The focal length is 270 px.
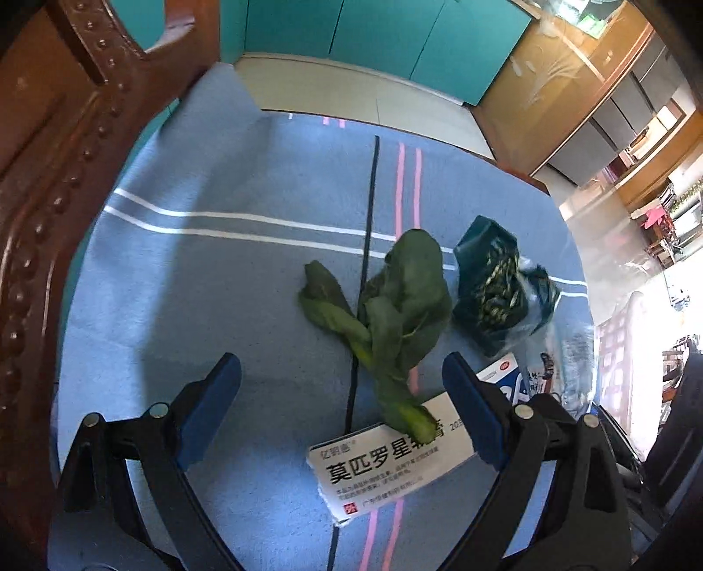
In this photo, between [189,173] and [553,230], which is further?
[553,230]

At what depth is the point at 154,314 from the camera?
0.123 metres

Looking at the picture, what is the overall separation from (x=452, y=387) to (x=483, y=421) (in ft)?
0.093

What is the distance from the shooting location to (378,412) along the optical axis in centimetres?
13.0

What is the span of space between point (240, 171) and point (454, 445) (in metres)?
0.211

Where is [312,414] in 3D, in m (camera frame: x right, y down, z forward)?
(-0.014, 0.066, 0.124)

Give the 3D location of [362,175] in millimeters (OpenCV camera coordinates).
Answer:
(16, -78, 185)

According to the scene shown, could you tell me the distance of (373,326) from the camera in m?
0.121

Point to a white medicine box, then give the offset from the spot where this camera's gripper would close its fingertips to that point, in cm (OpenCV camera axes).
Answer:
(387,466), offset (2.1, 4.8, -3.0)

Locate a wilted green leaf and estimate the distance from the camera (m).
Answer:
(396, 308), 0.122 m

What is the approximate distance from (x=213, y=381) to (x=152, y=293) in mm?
79

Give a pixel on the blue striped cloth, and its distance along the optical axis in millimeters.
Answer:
(220,281), 139 millimeters

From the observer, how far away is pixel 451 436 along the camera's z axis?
0.110 metres

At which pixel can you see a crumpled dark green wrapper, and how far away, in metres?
(492, 286), 0.131 metres

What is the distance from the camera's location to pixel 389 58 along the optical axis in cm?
96.4

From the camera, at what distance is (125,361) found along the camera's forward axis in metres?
0.108

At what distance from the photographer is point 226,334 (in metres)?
0.130

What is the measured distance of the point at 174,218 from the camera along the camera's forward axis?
5.76 inches

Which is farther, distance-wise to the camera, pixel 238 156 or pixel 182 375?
pixel 238 156

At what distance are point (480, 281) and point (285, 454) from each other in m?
0.137

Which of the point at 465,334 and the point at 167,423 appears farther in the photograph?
the point at 465,334

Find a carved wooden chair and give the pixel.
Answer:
(53, 176)
